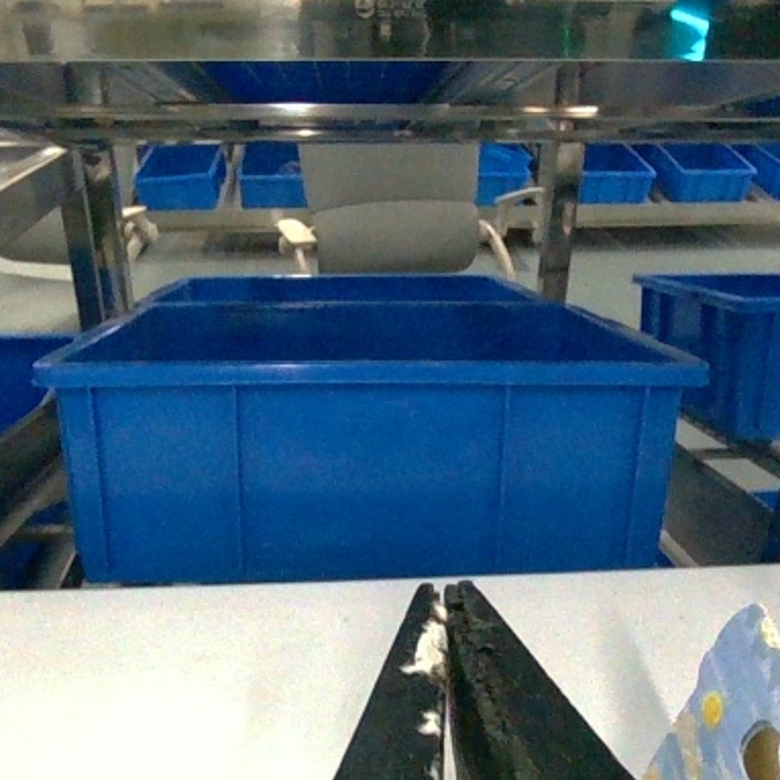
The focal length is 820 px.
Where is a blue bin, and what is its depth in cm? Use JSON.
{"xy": [249, 440], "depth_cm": 58.3}
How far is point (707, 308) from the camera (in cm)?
103.9
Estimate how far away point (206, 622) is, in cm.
50.5
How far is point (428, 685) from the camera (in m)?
0.078
